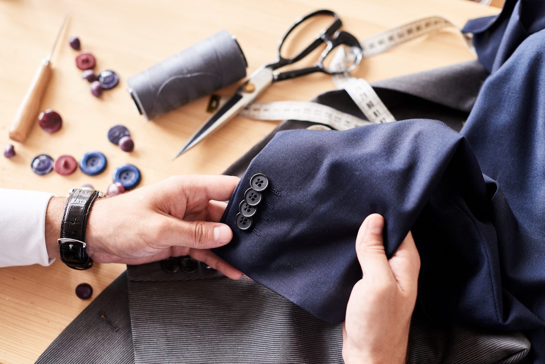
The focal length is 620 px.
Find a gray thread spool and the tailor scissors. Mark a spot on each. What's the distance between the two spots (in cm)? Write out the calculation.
Gray thread spool: at (188, 75), depth ≈ 61.9 cm
Tailor scissors: at (276, 76), depth ≈ 64.7 cm
Gap in the image plane ≈ 8.8 cm
Depth gap = 64.7 - 61.9 = 2.8 cm
Straight-line distance = √(gap in the image plane² + depth gap²) = √(8.8² + 2.8²) = 9.2 cm
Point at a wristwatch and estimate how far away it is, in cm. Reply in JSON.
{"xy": [77, 227], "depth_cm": 55.0}
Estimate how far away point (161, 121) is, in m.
0.636
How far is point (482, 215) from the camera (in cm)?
51.3
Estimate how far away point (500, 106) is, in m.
0.557
